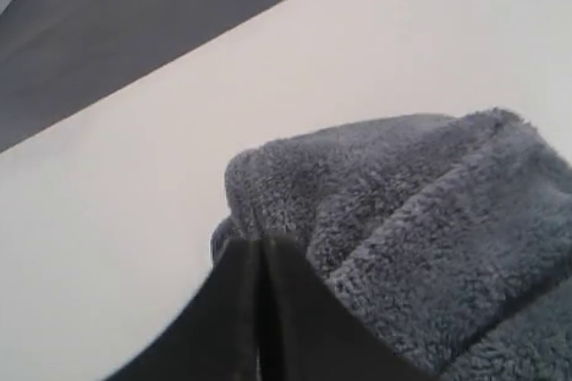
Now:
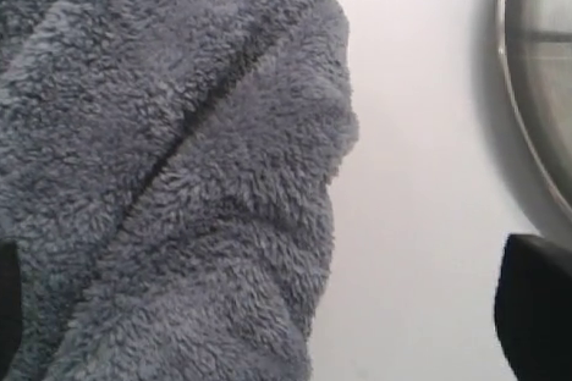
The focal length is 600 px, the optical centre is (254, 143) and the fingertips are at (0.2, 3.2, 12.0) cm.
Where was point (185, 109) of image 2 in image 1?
[507, 293]
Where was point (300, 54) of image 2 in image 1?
out of view
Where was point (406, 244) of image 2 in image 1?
out of view
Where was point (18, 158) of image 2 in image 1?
[367, 299]
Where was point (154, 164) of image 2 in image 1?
[474, 333]
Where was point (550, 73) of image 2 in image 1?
out of view
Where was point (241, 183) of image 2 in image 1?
[555, 369]
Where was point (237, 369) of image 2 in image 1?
out of view
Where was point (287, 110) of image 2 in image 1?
out of view
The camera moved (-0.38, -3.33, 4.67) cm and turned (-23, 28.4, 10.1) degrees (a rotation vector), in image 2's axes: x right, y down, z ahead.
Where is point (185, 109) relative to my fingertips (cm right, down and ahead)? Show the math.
In image 1: (507, 293)
Lens distortion: small
Without the rotation = (507, 293) rotated by (23, -28.4, -10.1) degrees = (192, 25)
Shift in y = 25 − 109 = -84 px
Pixels from centre = 25 − 143 = -118 px
Depth = (focal length × move down − pixels from centre × move ahead) ÷ shift = (600 × (-3.33) − (-118) × 4.67) ÷ (-84) = (-1998 − (-551.06)) ÷ (-84) = -1446.94 ÷ (-84) = 17.2 cm
Right of the camera = (x − centre x) × depth ÷ focal length = (185 − 254) × 17.2 ÷ 600 = -2.0 cm
Down from the camera = (y − centre y) × depth ÷ focal length = (109 − 143) × 17.2 ÷ 600 = -1.0 cm
From the fingertips = (right, down, depth) − fingertips = (-2.0, -1.0, 17.2) − (0.2, 3.2, 12.0) = (-2.2, -4.2, 5.2) cm
Would the fingertips close on that exact spot? no
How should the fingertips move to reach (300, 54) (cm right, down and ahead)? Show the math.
In image 1: out of view, so can't triangulate
Depth ≈ 18.4 cm
Right of the camera = (x − centre x) × depth ÷ focal length = (300 − 254) × 18.4 ÷ 600 = 1.4 cm
Down from the camera = (y − centre y) × depth ÷ focal length = (54 − 143) × 18.4 ÷ 600 = -2.7 cm
From the fingertips = (right, down, depth) − fingertips = (1.4, -2.7, 18.4) − (0.2, 3.2, 12.0) = (1.2, -5.9, 6.4) cm
Would the fingertips close on that exact spot? no
